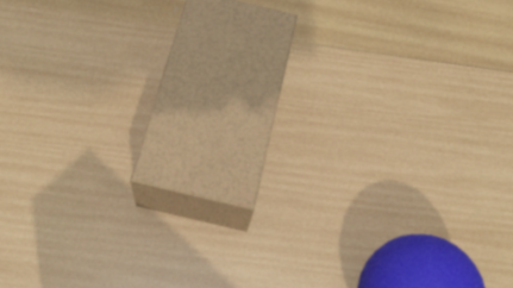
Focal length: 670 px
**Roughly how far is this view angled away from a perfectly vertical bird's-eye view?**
22 degrees

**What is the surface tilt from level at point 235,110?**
0 degrees

